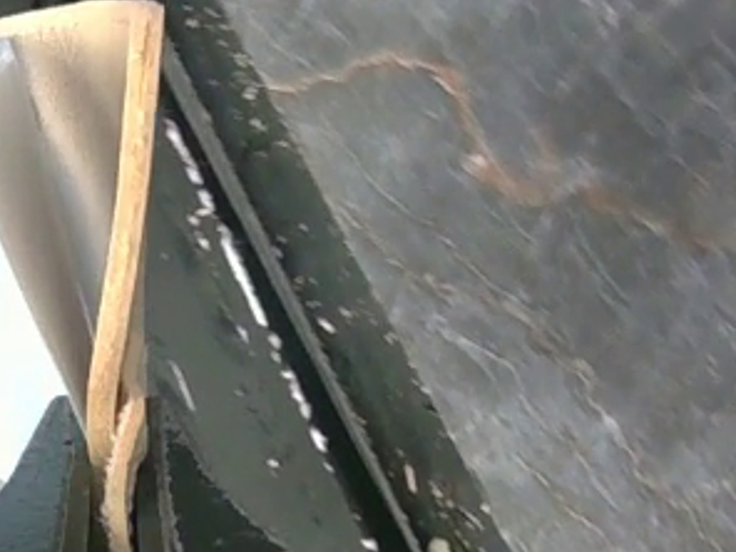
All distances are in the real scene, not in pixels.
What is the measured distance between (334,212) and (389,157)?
0.075ft

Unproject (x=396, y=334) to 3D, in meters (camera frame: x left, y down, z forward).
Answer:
(-0.006, 0.016, 0.297)

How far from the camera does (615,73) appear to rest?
270 millimetres

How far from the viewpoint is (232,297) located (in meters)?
0.331

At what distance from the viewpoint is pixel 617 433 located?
26.2cm

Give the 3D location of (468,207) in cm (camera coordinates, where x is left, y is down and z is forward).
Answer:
(-2.4, -1.8, 28.9)

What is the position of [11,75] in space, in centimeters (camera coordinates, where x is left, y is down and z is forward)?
(5.4, -3.1, 15.7)

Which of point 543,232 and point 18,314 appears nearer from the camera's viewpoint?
point 18,314

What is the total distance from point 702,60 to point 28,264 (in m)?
0.165

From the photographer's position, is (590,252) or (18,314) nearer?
(18,314)

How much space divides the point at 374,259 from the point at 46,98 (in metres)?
0.159

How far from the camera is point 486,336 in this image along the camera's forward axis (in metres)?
0.283

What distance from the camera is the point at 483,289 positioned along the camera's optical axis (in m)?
0.284

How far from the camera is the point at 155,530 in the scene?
0.306 ft

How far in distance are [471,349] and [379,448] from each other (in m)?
0.044

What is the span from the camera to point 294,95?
32.5 centimetres

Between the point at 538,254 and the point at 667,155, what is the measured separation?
0.121 ft

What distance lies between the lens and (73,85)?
144 mm

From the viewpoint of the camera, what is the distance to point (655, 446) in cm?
25.7

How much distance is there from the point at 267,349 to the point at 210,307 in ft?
0.089
